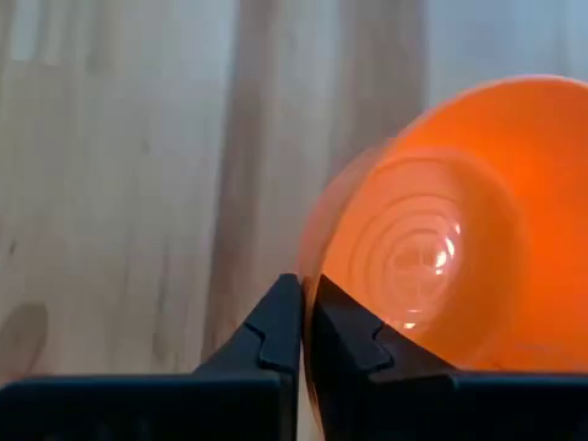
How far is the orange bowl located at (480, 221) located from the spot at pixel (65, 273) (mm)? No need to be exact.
151

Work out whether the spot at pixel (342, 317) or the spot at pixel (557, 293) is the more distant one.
spot at pixel (557, 293)

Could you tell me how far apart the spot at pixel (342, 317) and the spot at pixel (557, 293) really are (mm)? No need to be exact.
105

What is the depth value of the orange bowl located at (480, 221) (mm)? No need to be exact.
147

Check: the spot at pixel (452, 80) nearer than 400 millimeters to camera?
Yep.

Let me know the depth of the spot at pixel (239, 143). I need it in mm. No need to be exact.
159

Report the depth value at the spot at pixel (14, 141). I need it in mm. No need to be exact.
141

